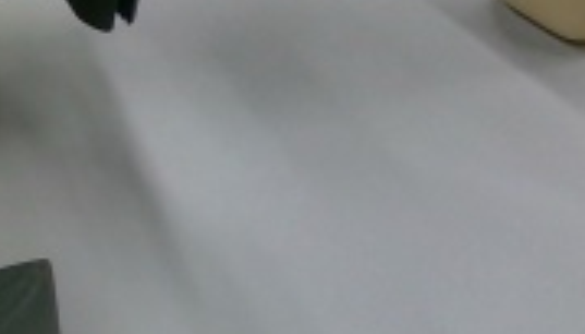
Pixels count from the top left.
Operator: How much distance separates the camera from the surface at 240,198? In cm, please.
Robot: Around 29.6 centimeters.
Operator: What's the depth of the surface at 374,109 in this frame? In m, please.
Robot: It's roughly 0.325 meters from the lens.
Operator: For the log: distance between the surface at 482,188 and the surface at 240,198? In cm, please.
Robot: Approximately 9.8 centimeters.
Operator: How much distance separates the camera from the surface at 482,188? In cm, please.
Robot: Estimated at 27.6 centimeters.
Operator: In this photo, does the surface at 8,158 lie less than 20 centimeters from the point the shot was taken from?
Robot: no
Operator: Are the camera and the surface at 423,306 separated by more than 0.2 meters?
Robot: yes
